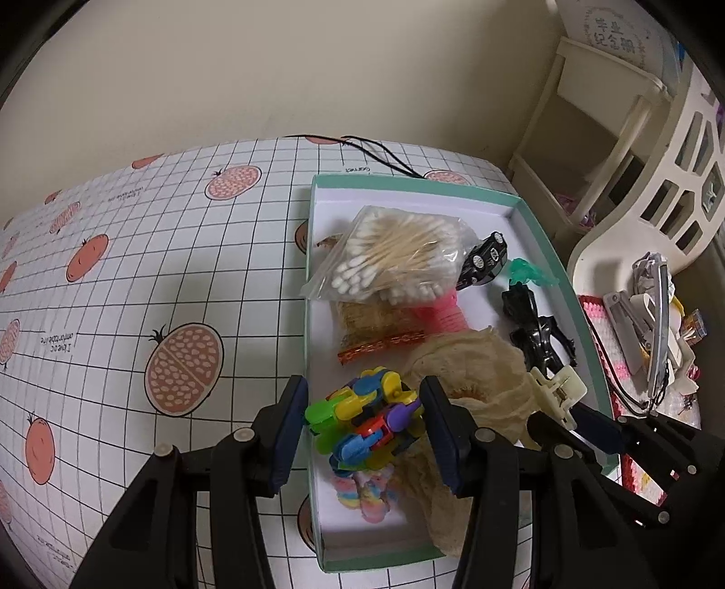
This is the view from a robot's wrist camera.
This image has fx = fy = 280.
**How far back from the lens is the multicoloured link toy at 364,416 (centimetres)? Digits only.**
9.7

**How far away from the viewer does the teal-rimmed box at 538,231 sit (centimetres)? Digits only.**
24.0

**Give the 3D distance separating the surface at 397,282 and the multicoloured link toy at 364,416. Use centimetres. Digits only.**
8.2

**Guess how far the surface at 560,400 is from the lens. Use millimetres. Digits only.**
124

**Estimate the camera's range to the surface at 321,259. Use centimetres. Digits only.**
20.7

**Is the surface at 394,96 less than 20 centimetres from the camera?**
Nope.

